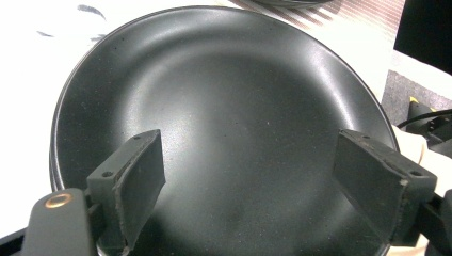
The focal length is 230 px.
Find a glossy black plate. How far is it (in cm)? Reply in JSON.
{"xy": [211, 74], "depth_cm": 17.9}
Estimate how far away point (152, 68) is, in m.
0.167
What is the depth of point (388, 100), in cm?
132.4
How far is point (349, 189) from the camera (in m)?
0.088
